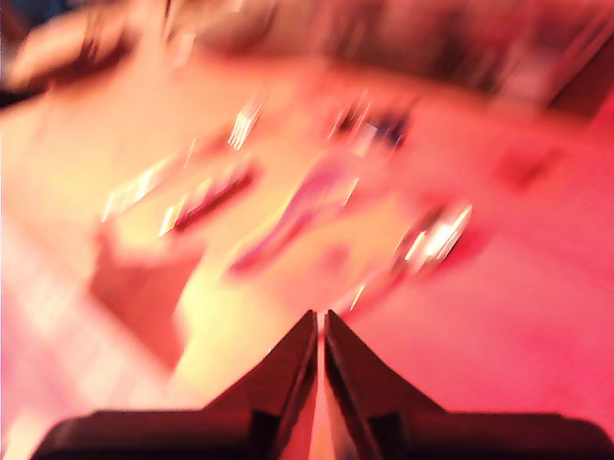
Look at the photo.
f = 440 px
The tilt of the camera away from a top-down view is 43 degrees.
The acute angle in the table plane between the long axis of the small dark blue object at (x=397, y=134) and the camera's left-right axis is 62 degrees.
